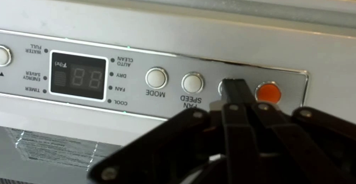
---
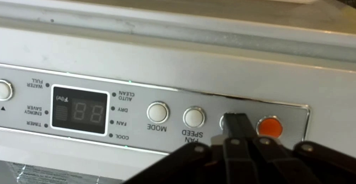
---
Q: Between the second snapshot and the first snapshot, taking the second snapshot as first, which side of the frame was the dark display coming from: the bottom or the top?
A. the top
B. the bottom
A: B.
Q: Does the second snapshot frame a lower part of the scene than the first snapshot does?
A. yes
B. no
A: B.
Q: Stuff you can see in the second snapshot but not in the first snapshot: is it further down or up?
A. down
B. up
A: B.
